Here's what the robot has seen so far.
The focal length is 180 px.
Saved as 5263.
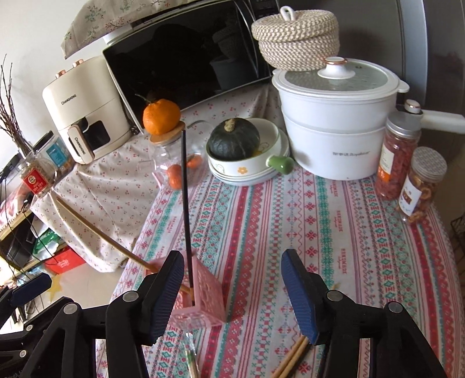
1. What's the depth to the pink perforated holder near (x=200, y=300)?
206 mm
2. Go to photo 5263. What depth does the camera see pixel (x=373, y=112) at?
249 mm
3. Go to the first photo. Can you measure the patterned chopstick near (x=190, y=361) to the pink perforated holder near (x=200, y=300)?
126 mm
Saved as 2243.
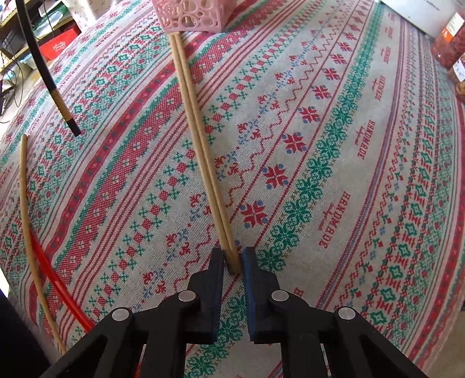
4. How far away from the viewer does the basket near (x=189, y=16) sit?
152 mm
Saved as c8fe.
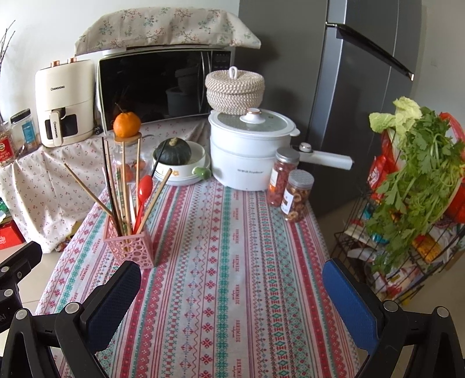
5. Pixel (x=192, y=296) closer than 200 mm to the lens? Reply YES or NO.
NO
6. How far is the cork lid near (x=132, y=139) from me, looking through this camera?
550 mm
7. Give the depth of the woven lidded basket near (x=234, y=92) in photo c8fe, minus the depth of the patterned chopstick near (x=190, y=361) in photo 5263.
280 mm
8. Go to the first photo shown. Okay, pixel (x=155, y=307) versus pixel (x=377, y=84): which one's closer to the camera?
Pixel (x=155, y=307)
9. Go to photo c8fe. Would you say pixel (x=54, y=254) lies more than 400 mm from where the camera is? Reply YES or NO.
YES
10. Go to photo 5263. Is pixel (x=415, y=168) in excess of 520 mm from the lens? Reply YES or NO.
NO
